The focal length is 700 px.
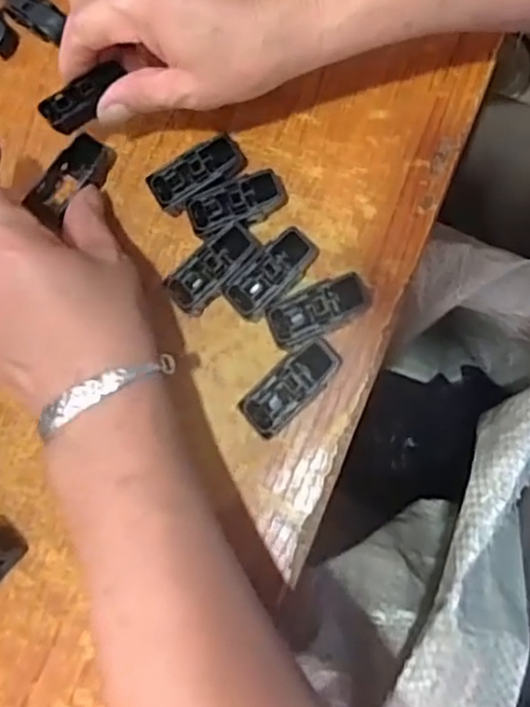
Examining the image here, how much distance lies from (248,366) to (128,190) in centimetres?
11.6

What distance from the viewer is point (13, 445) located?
14.89 inches

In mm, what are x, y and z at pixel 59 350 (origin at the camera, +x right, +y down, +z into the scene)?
(-83, -5, 301)

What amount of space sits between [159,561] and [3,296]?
11.9 centimetres

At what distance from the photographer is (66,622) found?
0.368 m

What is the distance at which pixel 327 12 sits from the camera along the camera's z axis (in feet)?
0.926

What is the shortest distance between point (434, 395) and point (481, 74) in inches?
17.79

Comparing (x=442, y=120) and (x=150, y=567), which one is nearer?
(x=150, y=567)

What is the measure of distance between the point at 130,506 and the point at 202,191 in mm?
153

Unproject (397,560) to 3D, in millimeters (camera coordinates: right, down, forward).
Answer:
(81, 117, 460)

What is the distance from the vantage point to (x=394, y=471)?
2.578ft

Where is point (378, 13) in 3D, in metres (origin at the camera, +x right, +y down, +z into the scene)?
(0.050, -0.150, 0.283)

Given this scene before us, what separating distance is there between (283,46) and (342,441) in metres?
0.189

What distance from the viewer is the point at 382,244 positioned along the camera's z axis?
1.182ft

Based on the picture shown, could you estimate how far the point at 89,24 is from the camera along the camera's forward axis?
30.1 cm

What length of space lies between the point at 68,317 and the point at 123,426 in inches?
1.93

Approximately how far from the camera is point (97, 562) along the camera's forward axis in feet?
0.978

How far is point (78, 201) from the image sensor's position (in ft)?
1.172

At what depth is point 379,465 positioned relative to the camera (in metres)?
0.785
